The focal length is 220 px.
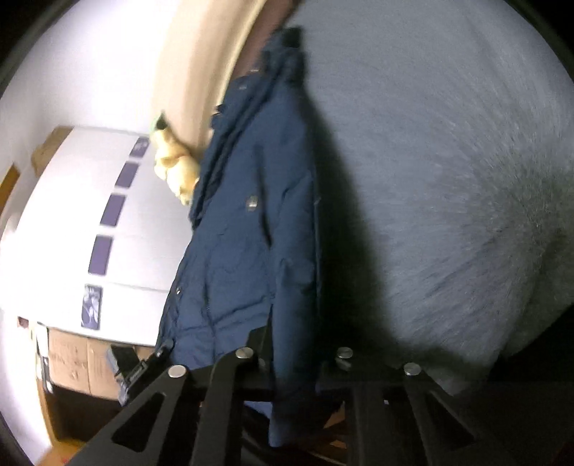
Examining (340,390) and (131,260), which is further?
(131,260)

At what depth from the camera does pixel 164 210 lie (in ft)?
5.427

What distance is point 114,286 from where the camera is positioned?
123.9 centimetres

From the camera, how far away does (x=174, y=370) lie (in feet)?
0.215

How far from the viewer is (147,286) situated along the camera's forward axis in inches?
54.35

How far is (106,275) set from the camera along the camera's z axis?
1.220 m

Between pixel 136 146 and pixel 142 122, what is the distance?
253mm

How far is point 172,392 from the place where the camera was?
0.054m

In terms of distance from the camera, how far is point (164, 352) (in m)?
0.341

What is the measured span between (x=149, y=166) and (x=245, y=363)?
225.1 centimetres

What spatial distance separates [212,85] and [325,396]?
910mm

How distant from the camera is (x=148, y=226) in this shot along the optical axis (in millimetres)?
1530

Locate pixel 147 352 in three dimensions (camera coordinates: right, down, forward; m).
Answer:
(-0.971, 0.675, 1.211)

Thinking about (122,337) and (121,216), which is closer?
(122,337)

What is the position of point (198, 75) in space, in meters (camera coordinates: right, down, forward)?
(-0.324, -0.645, 0.557)

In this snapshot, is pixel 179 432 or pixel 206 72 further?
pixel 206 72

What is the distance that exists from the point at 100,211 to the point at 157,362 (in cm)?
169.8
